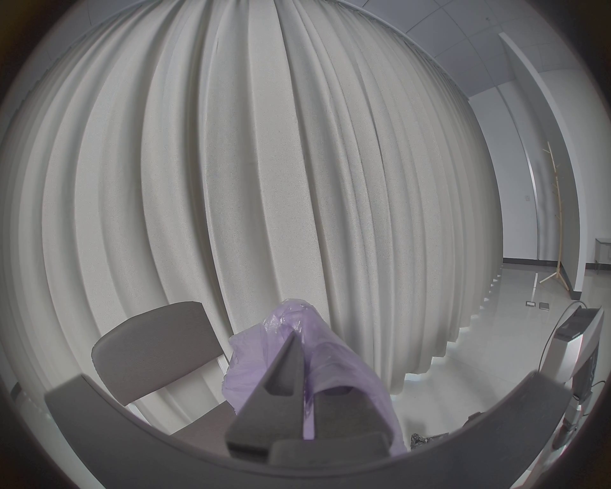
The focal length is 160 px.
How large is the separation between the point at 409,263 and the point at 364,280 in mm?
274

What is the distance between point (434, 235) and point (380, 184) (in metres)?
0.378

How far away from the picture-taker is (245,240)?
0.382 m

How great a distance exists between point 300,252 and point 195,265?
272 mm

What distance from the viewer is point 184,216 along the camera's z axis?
1.163 feet

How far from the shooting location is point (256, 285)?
396 mm

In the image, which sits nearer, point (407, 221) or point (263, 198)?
point (263, 198)

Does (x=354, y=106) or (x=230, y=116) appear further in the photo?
(x=354, y=106)

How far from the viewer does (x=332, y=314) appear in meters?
0.471

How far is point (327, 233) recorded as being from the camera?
1.575 ft

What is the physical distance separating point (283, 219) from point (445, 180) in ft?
2.499

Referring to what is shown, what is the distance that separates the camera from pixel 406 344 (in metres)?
0.595

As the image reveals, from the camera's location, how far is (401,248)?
0.562m

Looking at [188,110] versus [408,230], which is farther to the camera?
[408,230]

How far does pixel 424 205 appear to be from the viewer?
1.955 ft

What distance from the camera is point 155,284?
384 mm

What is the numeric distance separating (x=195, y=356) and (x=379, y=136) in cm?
95.5

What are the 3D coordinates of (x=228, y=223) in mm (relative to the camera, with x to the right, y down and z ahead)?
(-175, -51, 355)

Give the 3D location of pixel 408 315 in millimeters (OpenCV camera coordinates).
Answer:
(430, 291, 584)

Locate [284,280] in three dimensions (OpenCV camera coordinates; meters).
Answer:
(-0.054, 0.096, 0.445)

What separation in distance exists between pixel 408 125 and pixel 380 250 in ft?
1.924
